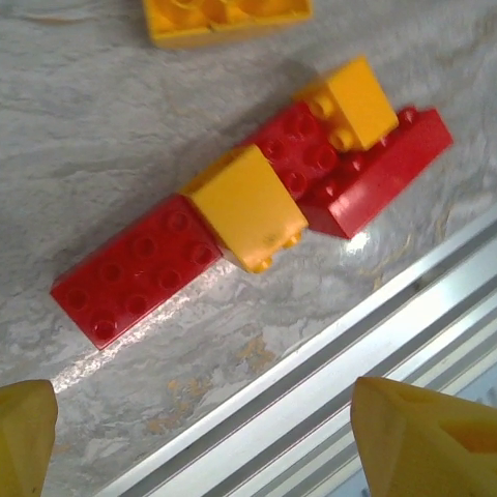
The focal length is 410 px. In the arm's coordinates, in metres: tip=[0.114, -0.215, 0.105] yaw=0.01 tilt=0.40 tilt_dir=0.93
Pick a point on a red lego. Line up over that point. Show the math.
Red lego: pixel (161, 253)
Spot straight below the gripper: (156, 313)
Offset right in the picture: about 0.002 m
Offset up in the picture: about 0.024 m
Picture right, in the arm's axes = (cos(yaw), sin(yaw)) = (cos(0.01), sin(0.01)) = (1.000, 0.010)
Picture up, in the arm's axes = (-sin(yaw), cos(yaw)) = (-0.010, 1.000)
Move = offset right * picture right + offset up * picture up = 0.002 * (1.000, 0.010) + 0.024 * (-0.010, 1.000) = (0.002, 0.024) m
Goal = tip + move = (0.114, -0.215) + (0.002, 0.024) = (0.116, -0.191) m
Distance to move = sqrt(0.002^2 + 0.024^2) = 0.024 m
Lined up already (within 0.02 m)? 0.024 >= 0.02, so no
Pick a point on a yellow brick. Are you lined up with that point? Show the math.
Yellow brick: pixel (178, 23)
Spot straight below the gripper: (156, 313)
Offset right in the picture: about 0.009 m
Offset up in the picture: about 0.109 m
Picture right, in the arm's axes = (cos(yaw), sin(yaw)) = (cos(0.01), sin(0.01)) = (1.000, 0.010)
Picture up, in the arm's axes = (-sin(yaw), cos(yaw)) = (-0.010, 1.000)
Move = offset right * picture right + offset up * picture up = 0.009 * (1.000, 0.010) + 0.109 * (-0.010, 1.000) = (0.008, 0.109) m
Goal = tip + move = (0.114, -0.215) + (0.008, 0.109) = (0.122, -0.106) m
Distance to move = sqrt(0.008^2 + 0.109^2) = 0.109 m
Lined up (within 0.02 m)? 0.109 >= 0.02, so no
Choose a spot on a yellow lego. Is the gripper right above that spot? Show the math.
Yellow lego: pixel (238, 194)
Spot straight below the gripper: (156, 313)
Offset right in the picture: about 0.029 m
Offset up in the picture: about 0.047 m
Picture right, in the arm's axes = (cos(yaw), sin(yaw)) = (cos(0.01), sin(0.01)) = (1.000, 0.010)
Picture up, in the arm's axes = (-sin(yaw), cos(yaw)) = (-0.010, 1.000)
Move = offset right * picture right + offset up * picture up = 0.029 * (1.000, 0.010) + 0.047 * (-0.010, 1.000) = (0.029, 0.047) m
Goal = tip + move = (0.114, -0.215) + (0.029, 0.047) = (0.143, -0.168) m
Distance to move = sqrt(0.029^2 + 0.047^2) = 0.055 m
Lined up (within 0.02 m)? 0.055 >= 0.02, so no
